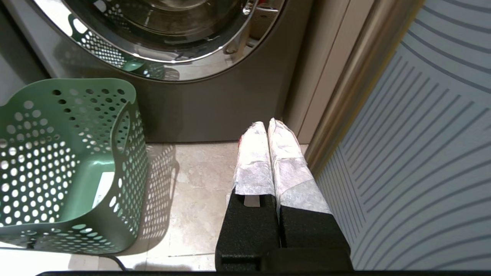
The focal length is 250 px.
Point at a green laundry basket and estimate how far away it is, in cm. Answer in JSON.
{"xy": [74, 153], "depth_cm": 76.6}
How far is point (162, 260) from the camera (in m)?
0.66
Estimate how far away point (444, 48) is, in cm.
20.8
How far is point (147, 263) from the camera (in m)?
0.66
